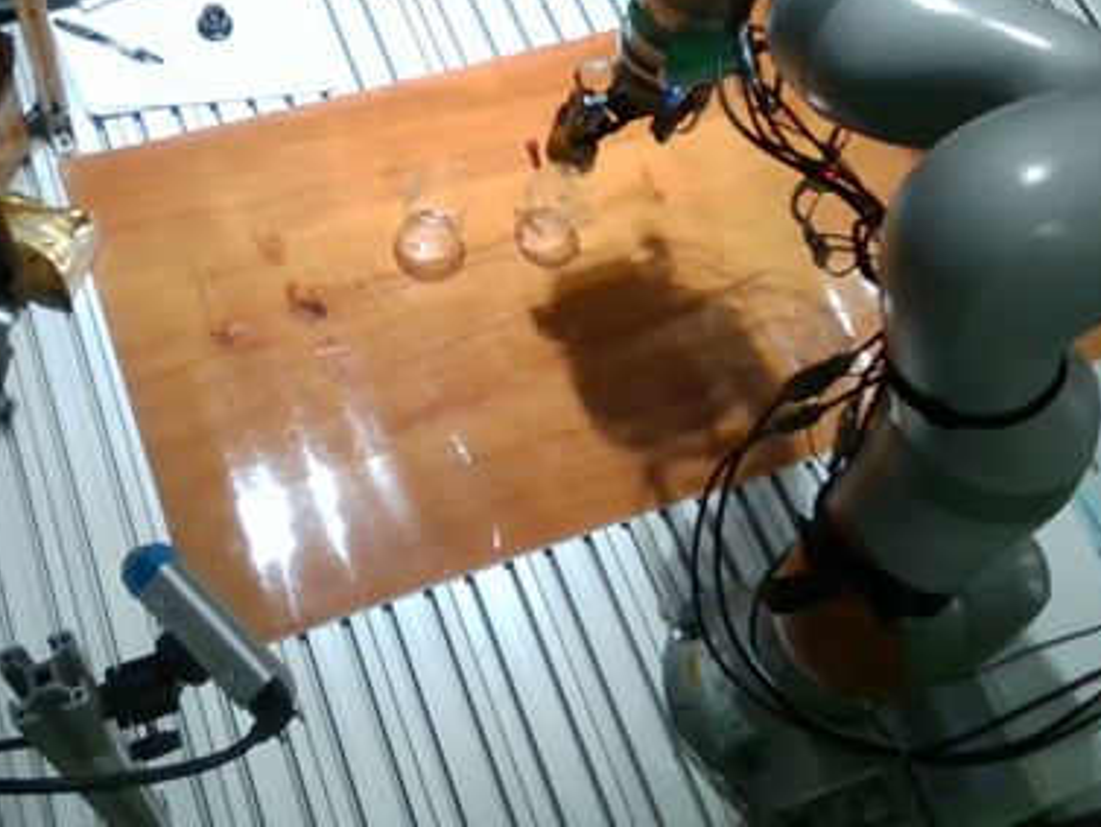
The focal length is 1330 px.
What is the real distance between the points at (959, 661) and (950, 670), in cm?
0.9
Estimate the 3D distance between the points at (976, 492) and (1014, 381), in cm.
11.5
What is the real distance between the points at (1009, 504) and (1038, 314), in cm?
18.2
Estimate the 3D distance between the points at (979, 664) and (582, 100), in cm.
58.7
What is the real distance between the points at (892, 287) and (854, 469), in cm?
21.9
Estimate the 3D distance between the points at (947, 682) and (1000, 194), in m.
0.42
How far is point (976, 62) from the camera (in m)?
0.80
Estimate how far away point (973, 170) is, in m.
0.71
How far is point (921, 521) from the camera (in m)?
0.88
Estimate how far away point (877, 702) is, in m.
0.96
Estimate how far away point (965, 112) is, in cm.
82.2
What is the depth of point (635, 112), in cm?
124.8
